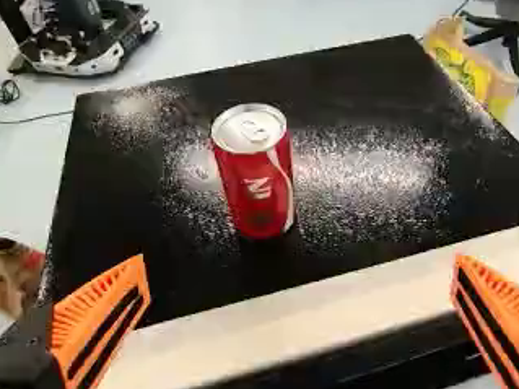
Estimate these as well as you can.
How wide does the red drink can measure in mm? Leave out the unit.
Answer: 50
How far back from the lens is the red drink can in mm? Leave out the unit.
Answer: 274
